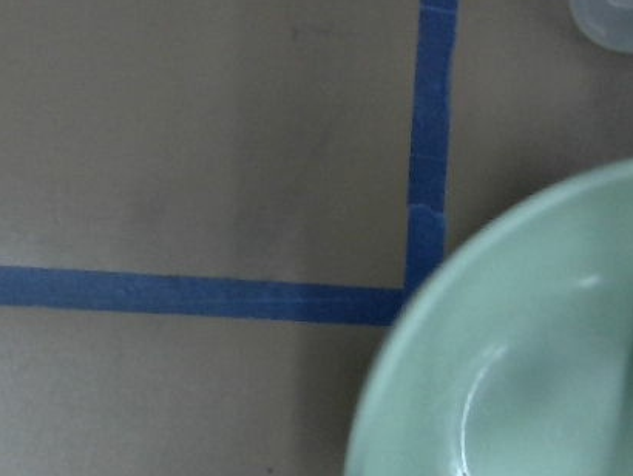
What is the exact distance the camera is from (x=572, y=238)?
0.17 m

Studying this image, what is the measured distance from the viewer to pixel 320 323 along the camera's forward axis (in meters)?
0.19

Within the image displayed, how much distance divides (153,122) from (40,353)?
65 millimetres

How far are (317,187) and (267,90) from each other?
28 mm

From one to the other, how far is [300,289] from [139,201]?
0.154ft

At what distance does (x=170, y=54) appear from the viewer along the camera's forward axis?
7.22 inches

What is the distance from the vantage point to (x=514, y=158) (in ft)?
0.63

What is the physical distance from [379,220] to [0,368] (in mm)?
104

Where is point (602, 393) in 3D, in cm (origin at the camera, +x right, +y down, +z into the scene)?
(7.5, 4.1, 18.8)

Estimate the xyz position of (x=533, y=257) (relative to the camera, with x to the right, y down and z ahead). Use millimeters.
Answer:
(50, 5, 167)

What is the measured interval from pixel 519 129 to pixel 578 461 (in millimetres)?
89

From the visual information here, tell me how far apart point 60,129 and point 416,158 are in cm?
9.1

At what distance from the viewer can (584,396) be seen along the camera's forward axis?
0.19m

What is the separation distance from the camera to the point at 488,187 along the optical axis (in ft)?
0.63

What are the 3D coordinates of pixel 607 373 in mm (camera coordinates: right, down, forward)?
(76, 35, 187)

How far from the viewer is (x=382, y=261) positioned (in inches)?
7.46

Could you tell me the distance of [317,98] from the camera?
0.19 m

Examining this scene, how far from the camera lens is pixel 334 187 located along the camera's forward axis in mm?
188
